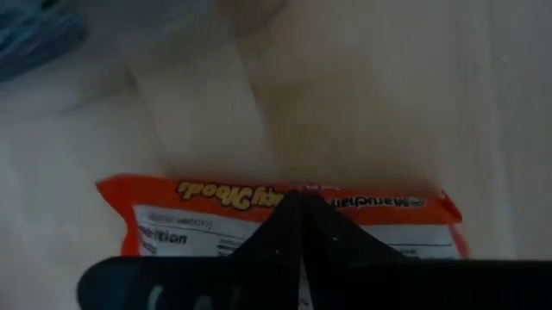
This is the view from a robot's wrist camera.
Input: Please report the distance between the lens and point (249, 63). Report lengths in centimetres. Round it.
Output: 11 cm
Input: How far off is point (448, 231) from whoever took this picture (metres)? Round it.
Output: 0.11 m
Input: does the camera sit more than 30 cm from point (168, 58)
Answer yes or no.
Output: no
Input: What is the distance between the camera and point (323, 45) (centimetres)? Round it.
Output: 11 cm
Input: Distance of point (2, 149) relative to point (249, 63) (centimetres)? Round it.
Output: 12 cm
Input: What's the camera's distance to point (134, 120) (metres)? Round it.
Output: 0.12 m
